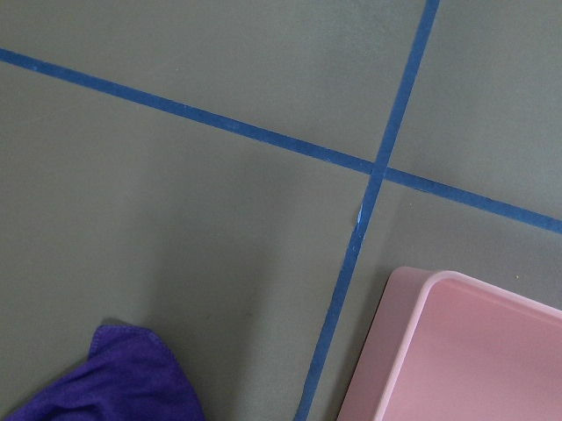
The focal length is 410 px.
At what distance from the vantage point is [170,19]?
325 mm

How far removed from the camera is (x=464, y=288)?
31.2 centimetres

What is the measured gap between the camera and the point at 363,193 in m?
0.319

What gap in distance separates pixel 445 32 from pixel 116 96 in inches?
10.47

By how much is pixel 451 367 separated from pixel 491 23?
270 mm

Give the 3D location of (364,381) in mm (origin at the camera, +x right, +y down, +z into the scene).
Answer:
(55, 116, 272)

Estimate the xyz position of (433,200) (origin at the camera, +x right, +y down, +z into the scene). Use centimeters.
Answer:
(11.8, -0.7, 31.7)

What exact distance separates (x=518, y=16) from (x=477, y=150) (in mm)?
111

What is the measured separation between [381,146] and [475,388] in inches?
7.89

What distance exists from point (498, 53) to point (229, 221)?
248 mm

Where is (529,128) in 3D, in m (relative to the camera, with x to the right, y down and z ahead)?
(0.193, -0.063, 0.315)

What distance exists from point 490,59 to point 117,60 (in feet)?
0.970

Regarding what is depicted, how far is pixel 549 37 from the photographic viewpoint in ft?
1.035

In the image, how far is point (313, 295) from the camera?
0.320 m

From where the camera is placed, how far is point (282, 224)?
0.321m

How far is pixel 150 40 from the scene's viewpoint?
32.6cm

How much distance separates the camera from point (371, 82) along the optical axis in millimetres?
319

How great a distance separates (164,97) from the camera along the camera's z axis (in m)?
0.325
